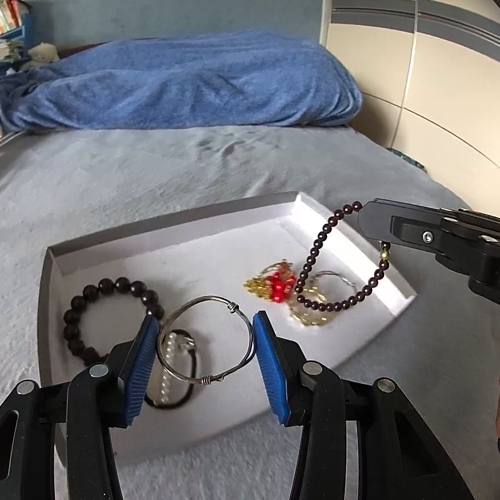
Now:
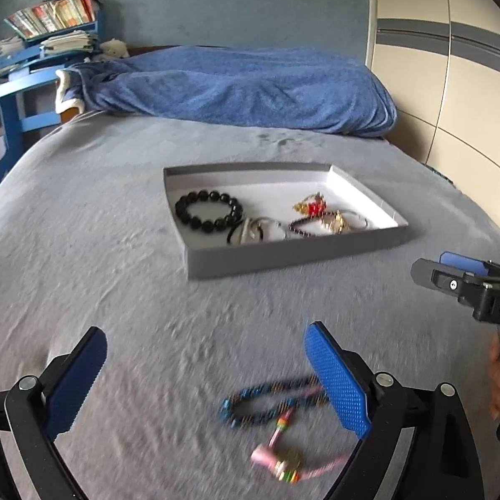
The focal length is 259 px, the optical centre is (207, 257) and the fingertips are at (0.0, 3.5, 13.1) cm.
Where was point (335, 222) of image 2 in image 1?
[312, 313]
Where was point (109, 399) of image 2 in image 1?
out of view
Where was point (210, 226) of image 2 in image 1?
[112, 361]
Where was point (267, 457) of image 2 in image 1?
out of view
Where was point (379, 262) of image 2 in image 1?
[376, 366]
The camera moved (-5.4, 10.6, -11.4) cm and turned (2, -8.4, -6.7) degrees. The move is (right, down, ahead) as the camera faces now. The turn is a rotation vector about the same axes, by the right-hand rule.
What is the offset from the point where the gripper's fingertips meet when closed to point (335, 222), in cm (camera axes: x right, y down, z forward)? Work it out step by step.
In image 1: (312, 313)
Lens distortion: noticeable, but triangulation still works here
Without the rotation = (312, 313) rotated by (-2, 8.4, 6.7) degrees = (352, 342)
Parallax in y = 342 - 222 = 120 px
Pixels from centre = 342 - 257 = 85 px
Depth = (focal length * move down - pixels from centre * move ahead) / parallax = (259 * 10.6 - 85 * (-11.4)) / 120 = (2745.4 - (-969)) / 120 = 3714.4 / 120 = 31.0 cm
Right of the camera ~ 17.0 cm
Down from the camera ~ -4.6 cm
From the fingertips = (right, down, depth) - fingertips = (17.0, -4.6, 31.0) - (0.0, 3.5, 13.1) = (17.0, -8.1, 17.9) cm
Between the fingers? no
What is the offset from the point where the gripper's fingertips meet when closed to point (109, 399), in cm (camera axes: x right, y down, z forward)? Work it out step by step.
In image 1: out of view, so can't triangulate
Depth by eye ~ 14.3 cm
Right of the camera ~ -6.4 cm
Down from the camera ~ 9.4 cm
From the fingertips = (right, down, depth) - fingertips = (-6.4, 9.4, 14.3) - (0.0, 3.5, 13.1) = (-6.4, 5.9, 1.2) cm
Between the fingers? no
